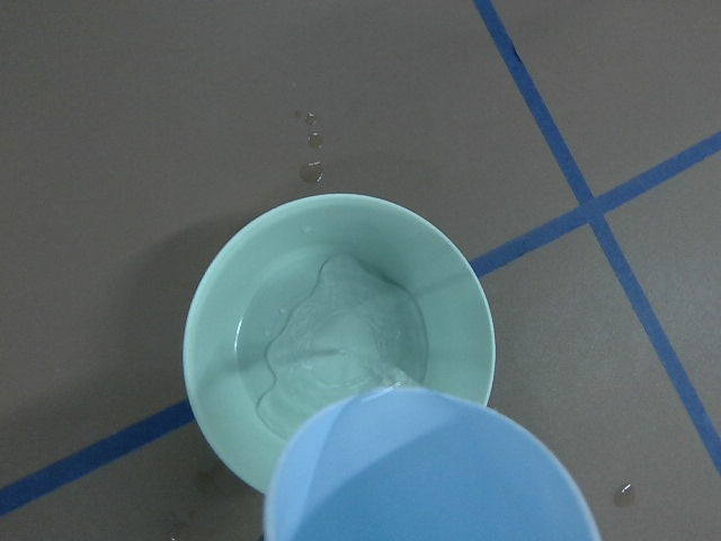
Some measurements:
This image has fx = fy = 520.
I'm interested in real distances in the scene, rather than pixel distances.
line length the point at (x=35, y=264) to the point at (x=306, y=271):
0.117 m
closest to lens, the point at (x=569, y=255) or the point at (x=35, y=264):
The point at (x=35, y=264)
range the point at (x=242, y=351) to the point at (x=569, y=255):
0.173 m
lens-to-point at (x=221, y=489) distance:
0.223 m
